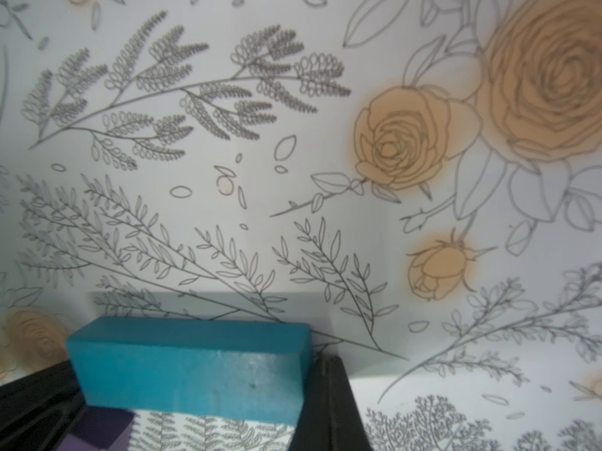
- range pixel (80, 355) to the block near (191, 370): 4.6 cm
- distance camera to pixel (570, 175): 6.2 cm
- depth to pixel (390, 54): 6.6 cm
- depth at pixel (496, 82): 6.1 cm
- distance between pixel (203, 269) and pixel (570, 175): 11.8 cm
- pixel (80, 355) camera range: 10.4 cm
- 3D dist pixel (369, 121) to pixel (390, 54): 1.6 cm
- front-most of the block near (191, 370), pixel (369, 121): pixel (369, 121)
